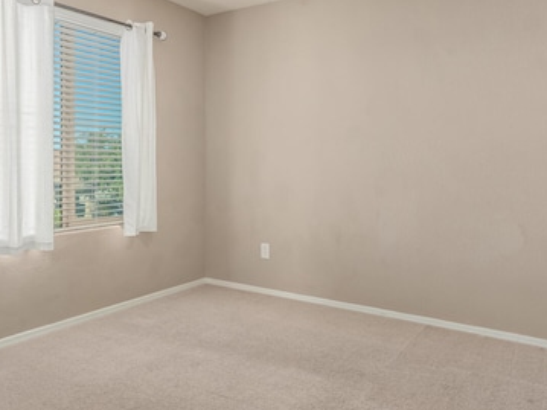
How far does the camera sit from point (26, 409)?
89.4 inches

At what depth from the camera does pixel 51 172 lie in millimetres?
3063

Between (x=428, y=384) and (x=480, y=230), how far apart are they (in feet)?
3.87

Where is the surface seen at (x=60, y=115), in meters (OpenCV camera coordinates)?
(-1.44, -0.61, 3.26)

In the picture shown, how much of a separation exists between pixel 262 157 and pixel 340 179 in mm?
743

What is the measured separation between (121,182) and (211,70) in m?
1.39

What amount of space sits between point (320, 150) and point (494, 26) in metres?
1.48

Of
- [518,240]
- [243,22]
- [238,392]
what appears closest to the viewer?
[238,392]

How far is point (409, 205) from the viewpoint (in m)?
3.61

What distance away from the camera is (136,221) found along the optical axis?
12.4ft

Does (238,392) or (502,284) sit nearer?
(238,392)

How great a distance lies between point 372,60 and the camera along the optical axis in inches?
144

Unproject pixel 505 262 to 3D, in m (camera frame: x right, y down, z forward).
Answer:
(1.47, 0.36, 3.29)

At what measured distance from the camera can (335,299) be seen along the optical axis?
398 cm

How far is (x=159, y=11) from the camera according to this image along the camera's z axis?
3978 millimetres

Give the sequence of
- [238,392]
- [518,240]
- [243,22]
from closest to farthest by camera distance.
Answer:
[238,392] < [518,240] < [243,22]

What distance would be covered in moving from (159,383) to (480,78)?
2688 mm

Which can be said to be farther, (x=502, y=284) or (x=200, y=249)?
(x=200, y=249)

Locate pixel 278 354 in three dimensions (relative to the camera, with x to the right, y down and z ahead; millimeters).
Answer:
(21, 859, 2995)

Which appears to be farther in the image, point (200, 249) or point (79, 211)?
point (200, 249)

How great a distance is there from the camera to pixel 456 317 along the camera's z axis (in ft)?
11.5

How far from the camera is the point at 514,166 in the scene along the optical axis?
3.21 m

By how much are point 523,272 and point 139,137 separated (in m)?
2.78
